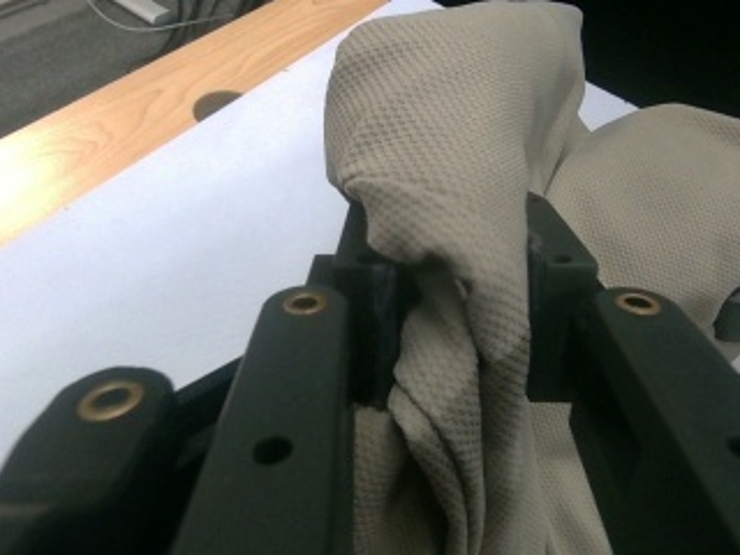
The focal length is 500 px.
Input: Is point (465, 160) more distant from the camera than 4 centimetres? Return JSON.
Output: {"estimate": true}
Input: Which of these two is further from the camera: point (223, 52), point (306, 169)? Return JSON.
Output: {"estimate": "point (223, 52)"}
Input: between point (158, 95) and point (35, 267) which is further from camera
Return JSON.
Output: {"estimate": "point (158, 95)"}
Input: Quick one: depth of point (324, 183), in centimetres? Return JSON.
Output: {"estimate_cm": 35.6}
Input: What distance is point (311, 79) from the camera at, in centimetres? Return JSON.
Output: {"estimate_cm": 41.9}
